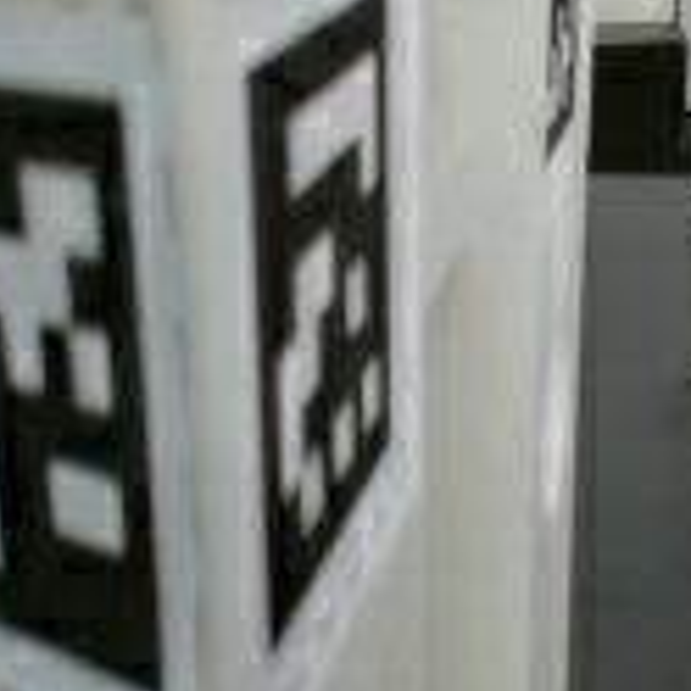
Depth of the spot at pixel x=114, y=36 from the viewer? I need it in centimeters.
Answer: 4.3 centimeters
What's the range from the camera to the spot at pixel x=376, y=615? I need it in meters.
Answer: 0.066 meters
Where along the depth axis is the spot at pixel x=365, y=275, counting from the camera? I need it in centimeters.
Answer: 6.1 centimeters
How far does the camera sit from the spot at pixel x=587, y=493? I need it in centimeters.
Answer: 28.7 centimeters
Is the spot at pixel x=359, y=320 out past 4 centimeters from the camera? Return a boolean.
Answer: true
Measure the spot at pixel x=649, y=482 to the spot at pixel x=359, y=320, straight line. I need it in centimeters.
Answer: 25.0 centimeters
